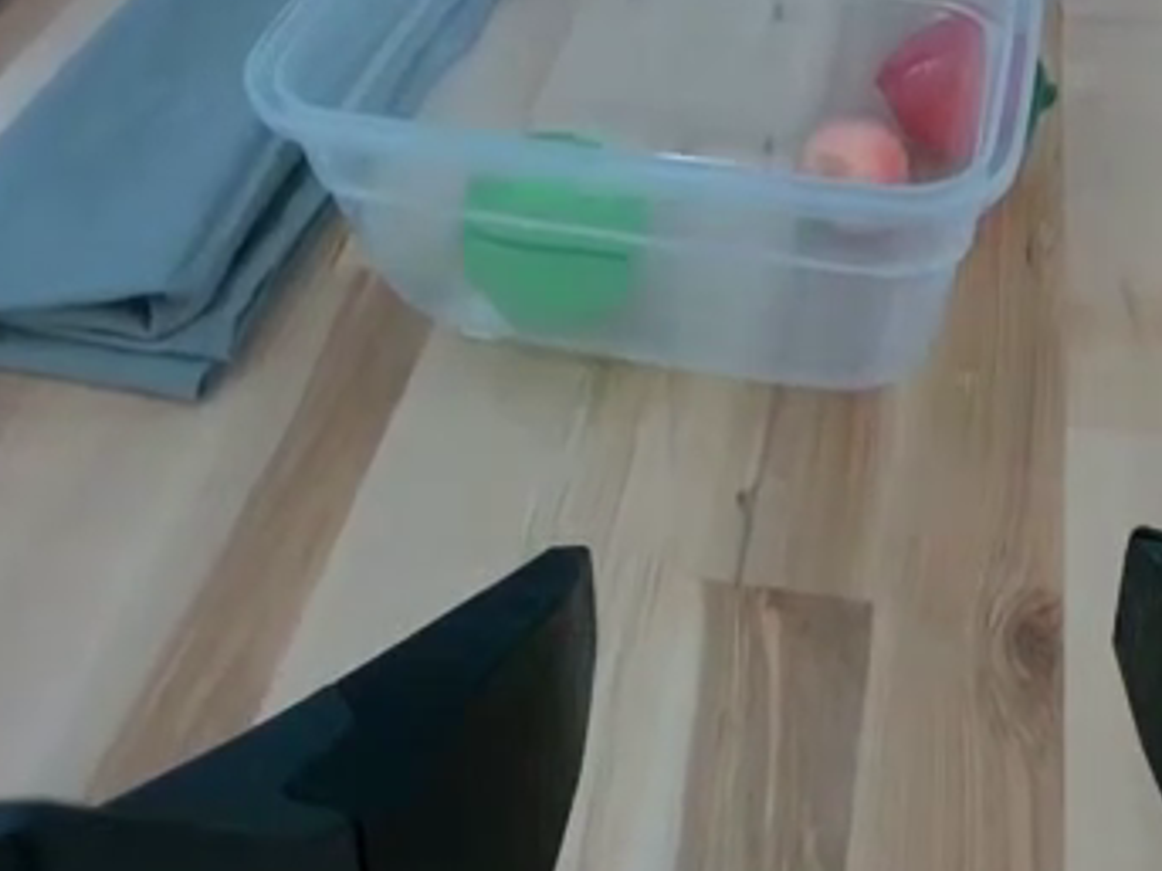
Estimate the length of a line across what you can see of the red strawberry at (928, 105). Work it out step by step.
Physical size ~ 3.5 cm
Opposite edges: (928, 25), (928, 150)
Size in pixels = 150 - 25 = 125 px
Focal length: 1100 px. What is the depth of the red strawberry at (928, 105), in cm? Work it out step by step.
Distance from the camera = focal length * physical size / size in pixels = 1100 * 3.5 / 125 = 30.8 cm
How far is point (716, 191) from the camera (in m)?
0.22
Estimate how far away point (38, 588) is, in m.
0.26
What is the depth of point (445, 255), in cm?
26.8
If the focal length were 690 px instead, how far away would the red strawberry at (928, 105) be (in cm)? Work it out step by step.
Distance from the camera = focal length * physical size / size in pixels = 690 * 3.5 / 125 = 19.3 cm
